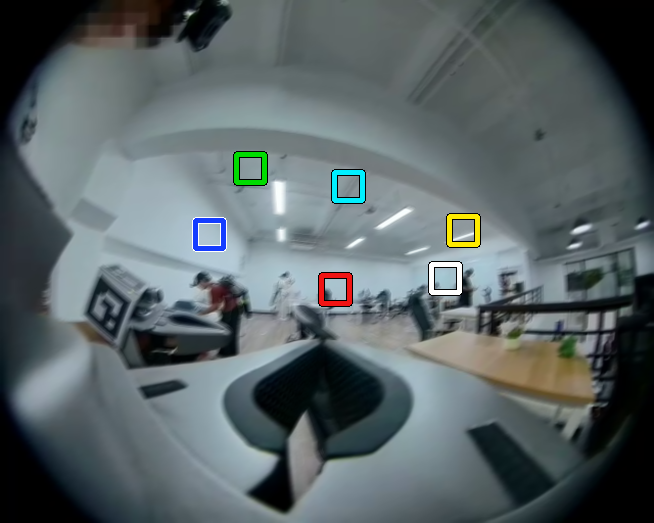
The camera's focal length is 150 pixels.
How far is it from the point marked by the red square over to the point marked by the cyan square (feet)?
12.8 feet
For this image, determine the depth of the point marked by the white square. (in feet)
15.9 feet
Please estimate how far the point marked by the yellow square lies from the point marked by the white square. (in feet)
6.8 feet
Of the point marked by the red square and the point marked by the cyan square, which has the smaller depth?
The point marked by the cyan square
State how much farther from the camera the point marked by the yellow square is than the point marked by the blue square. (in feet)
6.5 feet
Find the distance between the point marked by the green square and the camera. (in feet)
7.8 feet
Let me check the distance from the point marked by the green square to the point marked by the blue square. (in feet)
5.3 feet
